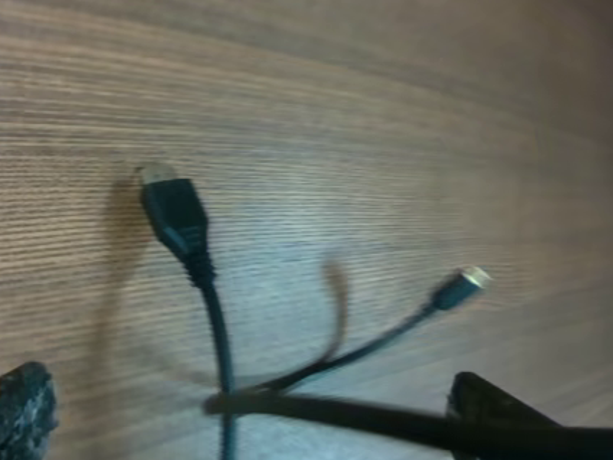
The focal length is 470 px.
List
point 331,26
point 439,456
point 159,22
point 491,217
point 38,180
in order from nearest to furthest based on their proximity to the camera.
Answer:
point 38,180 → point 159,22 → point 331,26 → point 439,456 → point 491,217

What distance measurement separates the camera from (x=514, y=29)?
375 mm

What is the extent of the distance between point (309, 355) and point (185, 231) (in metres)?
0.10

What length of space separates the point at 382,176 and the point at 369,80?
55mm

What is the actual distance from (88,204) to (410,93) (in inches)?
7.99

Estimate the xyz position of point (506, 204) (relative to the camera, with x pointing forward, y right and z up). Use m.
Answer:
(0.365, 0.148, 0.019)

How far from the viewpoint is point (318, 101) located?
0.24 meters

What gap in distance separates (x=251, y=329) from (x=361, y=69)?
0.502 feet

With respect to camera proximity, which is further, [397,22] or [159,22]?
[397,22]

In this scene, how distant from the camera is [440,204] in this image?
1.013ft

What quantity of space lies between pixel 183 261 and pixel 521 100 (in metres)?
0.32

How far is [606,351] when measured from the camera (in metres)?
0.49

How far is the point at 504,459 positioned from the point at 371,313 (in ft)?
0.61

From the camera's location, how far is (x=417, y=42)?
0.29 m

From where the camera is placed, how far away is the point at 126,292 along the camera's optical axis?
0.17 meters

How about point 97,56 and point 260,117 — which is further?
point 260,117

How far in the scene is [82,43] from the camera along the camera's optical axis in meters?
0.16

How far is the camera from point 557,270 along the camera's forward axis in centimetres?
42.0

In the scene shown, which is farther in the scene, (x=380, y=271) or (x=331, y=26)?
(x=380, y=271)

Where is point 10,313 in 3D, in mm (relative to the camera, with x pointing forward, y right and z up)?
(147, -100, -28)

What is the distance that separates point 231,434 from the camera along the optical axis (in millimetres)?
203

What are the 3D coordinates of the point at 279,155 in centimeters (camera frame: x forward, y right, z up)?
(22.3, -1.4, 3.6)

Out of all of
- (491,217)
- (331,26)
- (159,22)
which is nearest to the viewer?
(159,22)
